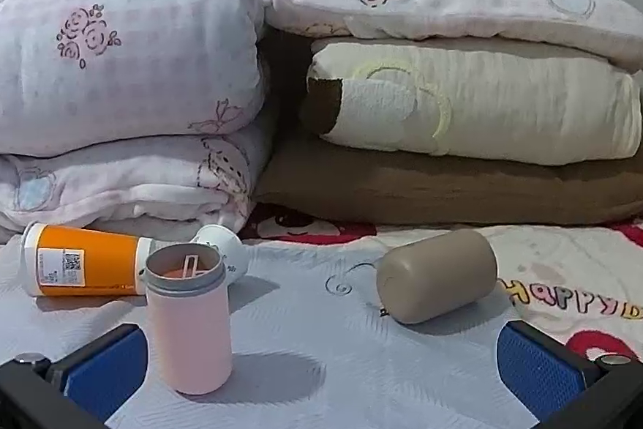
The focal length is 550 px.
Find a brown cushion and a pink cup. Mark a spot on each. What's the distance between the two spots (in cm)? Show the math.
Brown cushion: pixel (311, 176), depth ≈ 75.5 cm
Pink cup: pixel (186, 285), depth ≈ 37.6 cm
Gap across the image ≈ 12.6 cm
Depth gap = 75.5 − 37.6 = 37.9 cm
Straight-line distance = √(gap across the image² + depth gap²) = √(12.6² + 37.9²) = 39.9 cm
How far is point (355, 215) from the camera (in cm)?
77.3
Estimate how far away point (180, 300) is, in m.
0.380
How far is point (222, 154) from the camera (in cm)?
70.1
